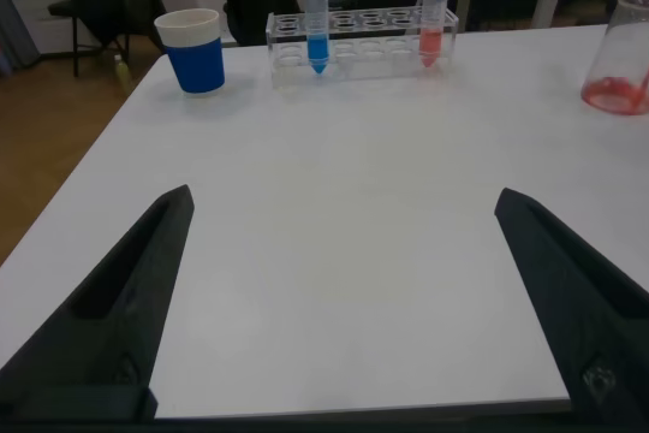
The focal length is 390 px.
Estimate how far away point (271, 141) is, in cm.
41.8
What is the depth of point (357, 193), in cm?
34.7
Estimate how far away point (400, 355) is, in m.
0.235
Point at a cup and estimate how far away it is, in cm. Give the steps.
Position in the image: (189, 28)
Opposite edges: (167, 54), (222, 48)
Apparent span = √((222 − 167)² + (54 − 48)²) = 55 px
True span ≈ 6.6 cm
Distance = focal length × true span ÷ apparent span = 390 × 6.6 ÷ 55 = 46.8 cm
